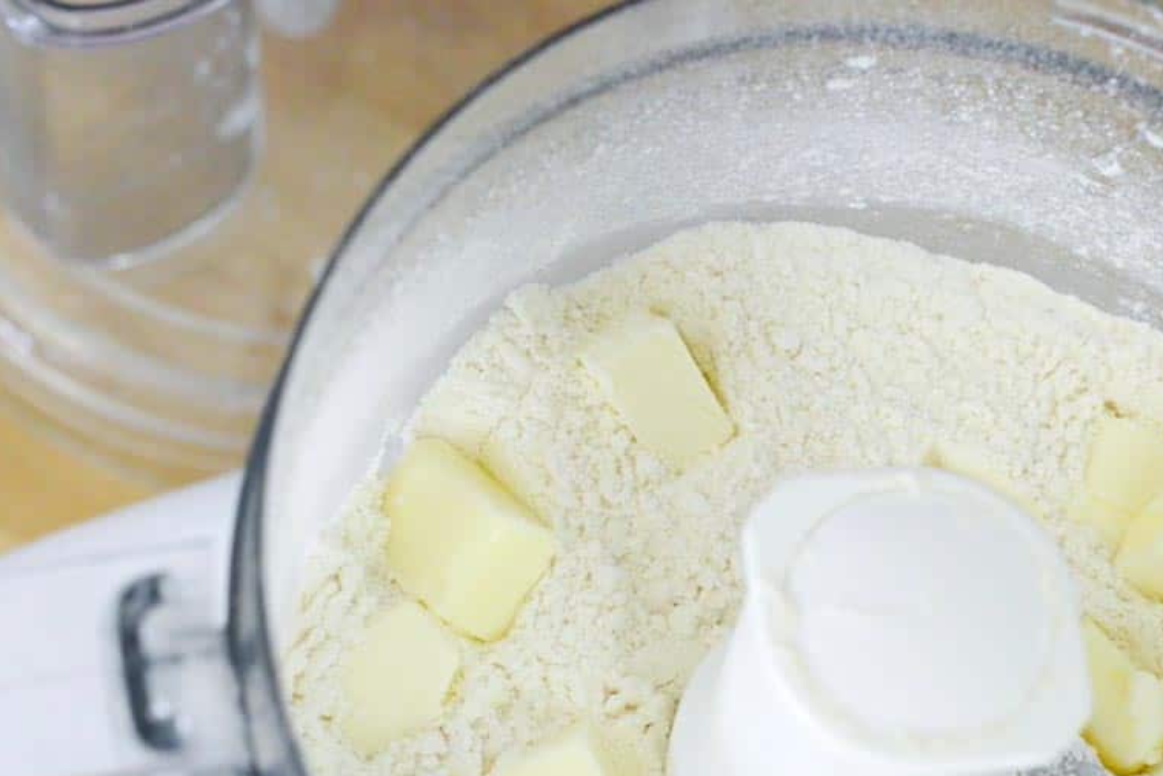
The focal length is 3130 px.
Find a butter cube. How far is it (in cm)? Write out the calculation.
Position in the image: (462, 539)
Opposite edges: (409, 447), (511, 627)
Size in pixels = sqrt((511 - 409)**2 + (627 - 447)**2) = 207 px
Physical size ~ 2.9 cm
Distance from the camera = focal length * physical size / size in pixels = 3130 * 2.9 / 207 = 43.9 cm
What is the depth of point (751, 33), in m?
0.461
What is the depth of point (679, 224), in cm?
47.2
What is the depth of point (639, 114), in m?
0.460
